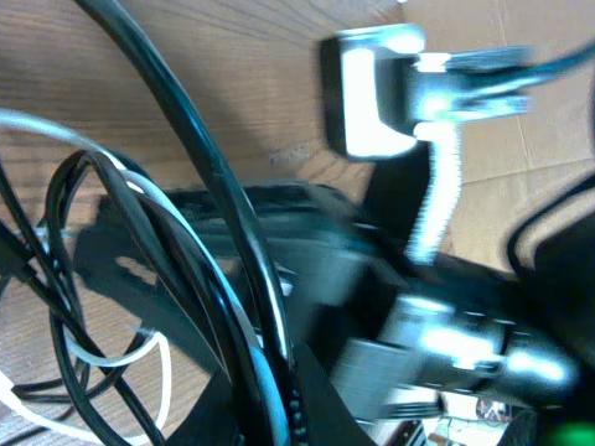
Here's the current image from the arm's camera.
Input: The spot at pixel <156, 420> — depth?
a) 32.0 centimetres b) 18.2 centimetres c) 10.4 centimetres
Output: a
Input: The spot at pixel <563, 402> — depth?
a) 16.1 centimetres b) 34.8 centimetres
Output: a
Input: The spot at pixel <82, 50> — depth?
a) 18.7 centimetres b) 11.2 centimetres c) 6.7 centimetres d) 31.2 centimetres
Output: d
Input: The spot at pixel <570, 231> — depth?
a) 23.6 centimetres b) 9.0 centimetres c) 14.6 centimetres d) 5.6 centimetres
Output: c
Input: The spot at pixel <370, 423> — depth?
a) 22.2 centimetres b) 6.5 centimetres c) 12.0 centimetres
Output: c
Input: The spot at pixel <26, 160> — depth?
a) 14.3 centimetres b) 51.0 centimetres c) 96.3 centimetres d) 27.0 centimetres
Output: d
